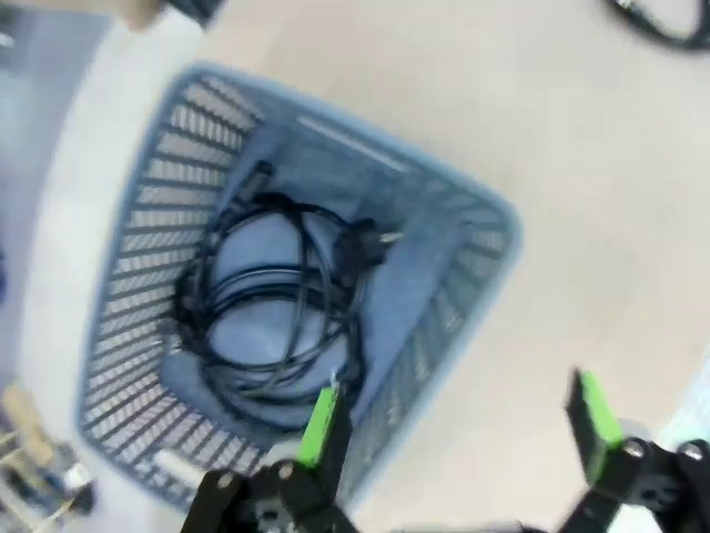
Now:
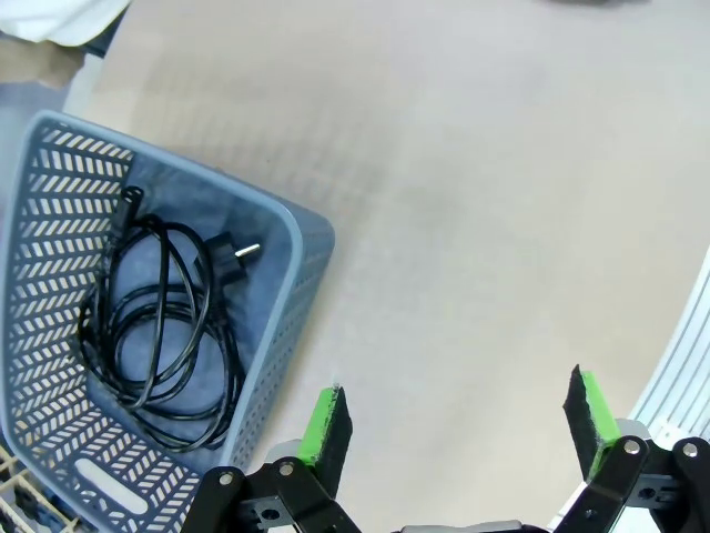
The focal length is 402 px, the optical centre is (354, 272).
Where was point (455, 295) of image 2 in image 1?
[566, 296]
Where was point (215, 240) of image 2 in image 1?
[360, 225]
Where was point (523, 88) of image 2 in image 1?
[629, 120]
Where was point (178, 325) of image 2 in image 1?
[289, 310]
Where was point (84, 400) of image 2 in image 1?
[152, 388]
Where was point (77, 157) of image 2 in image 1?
[208, 120]
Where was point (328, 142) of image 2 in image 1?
[468, 144]
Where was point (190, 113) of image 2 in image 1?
[321, 94]
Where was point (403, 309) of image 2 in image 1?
[521, 305]
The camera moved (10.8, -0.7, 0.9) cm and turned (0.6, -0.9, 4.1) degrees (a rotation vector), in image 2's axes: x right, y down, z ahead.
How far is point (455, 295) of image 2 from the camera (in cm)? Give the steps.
Match in image 1: (566, 296)
Lens distortion: too large to triangulate
Depth by eye: about 29.2 cm
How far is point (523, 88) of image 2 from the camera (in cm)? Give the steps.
Match in image 1: (629, 120)
Lens distortion: too large to triangulate
Depth by eye: about 26.6 cm
